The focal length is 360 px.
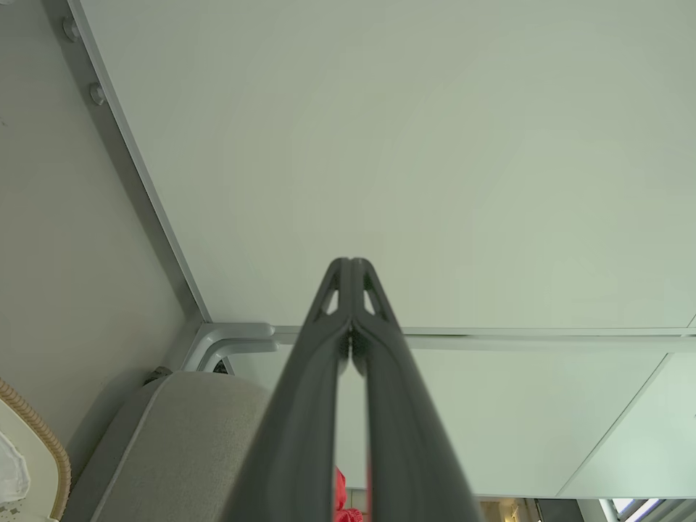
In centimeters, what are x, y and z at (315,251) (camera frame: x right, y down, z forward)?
(-6.5, -1.7, 71.3)

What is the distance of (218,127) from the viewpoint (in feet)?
1.935

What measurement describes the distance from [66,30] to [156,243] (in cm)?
39.2

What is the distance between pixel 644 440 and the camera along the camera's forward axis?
0.964 metres

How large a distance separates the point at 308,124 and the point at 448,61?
22.2cm

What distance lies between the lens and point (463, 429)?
3.246ft

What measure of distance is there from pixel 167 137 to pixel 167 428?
1.600 ft

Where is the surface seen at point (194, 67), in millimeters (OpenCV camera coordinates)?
(-231, -292, 539)

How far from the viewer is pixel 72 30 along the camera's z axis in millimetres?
529

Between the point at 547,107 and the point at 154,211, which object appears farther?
the point at 154,211

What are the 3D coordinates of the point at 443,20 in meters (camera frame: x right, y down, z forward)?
(0.126, -0.317, 0.480)

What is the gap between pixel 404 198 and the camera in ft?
2.085

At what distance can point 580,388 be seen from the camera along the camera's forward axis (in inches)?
33.85

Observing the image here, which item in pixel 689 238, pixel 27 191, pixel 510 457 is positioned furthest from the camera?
pixel 510 457

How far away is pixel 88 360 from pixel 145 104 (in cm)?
43.0

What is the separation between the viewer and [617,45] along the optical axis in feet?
1.549

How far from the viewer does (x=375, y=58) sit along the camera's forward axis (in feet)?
1.690

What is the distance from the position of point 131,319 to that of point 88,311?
108 millimetres

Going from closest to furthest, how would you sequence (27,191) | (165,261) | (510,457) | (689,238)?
(27,191) < (689,238) < (165,261) < (510,457)

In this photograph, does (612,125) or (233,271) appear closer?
(612,125)

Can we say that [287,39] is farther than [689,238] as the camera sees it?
No

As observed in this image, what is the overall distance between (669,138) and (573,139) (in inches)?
5.46

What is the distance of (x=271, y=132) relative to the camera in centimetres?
58.7
